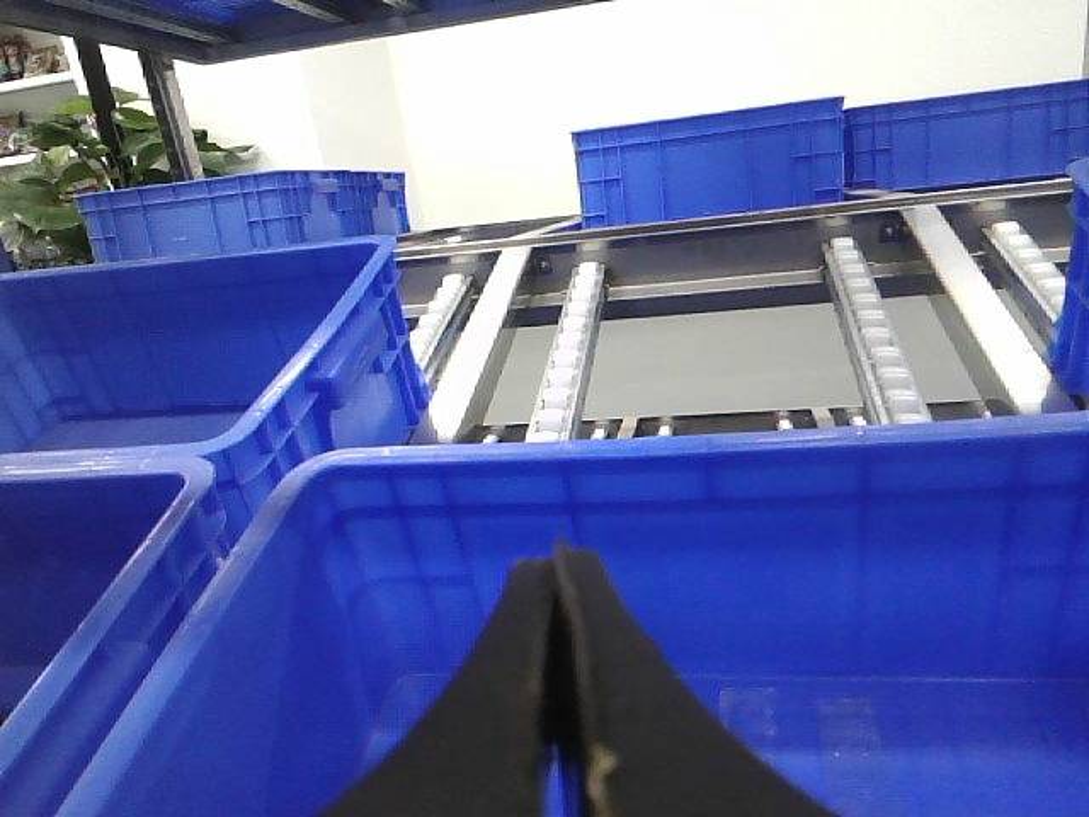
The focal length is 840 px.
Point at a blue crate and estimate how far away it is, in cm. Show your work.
Position in the image: (773, 157)
Edge pixels: (579, 178), (843, 148)
Size in the image = sqrt((843 - 579)^2 + (178 - 148)^2) = 266 px
Physical size: about 42.6 cm
Depth = focal length * physical size / size in the image = 840 * 42.6 / 266 = 134.5 cm
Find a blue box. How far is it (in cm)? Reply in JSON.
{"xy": [868, 594], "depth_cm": 42.7}
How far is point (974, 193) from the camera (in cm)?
100.6
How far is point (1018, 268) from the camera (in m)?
0.883
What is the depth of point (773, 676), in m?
0.468
